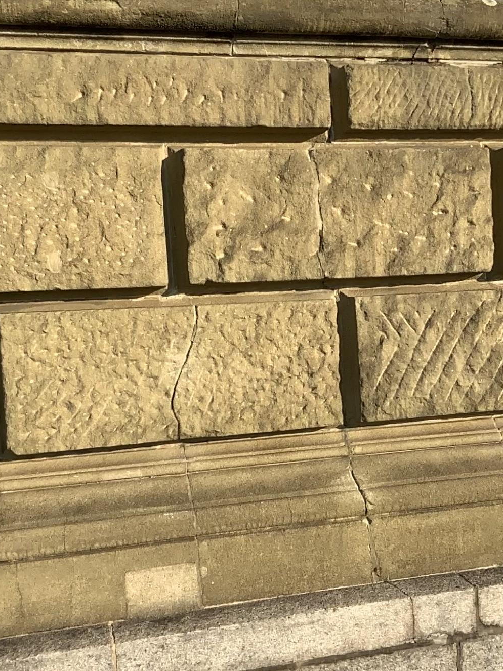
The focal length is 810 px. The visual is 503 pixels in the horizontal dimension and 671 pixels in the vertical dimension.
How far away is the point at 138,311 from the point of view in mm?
2593

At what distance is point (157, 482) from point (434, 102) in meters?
1.61

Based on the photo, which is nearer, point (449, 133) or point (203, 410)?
point (203, 410)

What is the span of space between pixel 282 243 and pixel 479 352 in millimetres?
828

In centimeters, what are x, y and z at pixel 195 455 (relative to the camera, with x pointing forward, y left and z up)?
(267, 19, -40)

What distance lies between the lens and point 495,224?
2856 millimetres

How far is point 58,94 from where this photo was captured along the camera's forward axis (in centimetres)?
253

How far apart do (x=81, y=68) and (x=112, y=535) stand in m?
1.45

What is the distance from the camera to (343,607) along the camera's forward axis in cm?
250

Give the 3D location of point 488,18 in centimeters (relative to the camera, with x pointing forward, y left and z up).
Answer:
(285, -83, 111)

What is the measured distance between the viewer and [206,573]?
100 inches

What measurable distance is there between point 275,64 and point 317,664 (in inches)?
76.0

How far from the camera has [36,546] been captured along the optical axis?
8.02 feet

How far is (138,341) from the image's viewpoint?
260 cm

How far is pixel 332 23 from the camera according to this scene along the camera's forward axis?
2752 millimetres

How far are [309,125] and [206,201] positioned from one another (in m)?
0.44

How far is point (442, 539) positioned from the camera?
2.72 m

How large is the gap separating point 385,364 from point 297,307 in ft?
1.26

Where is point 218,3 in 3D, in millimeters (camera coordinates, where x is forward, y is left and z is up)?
(2656, 106, 1073)
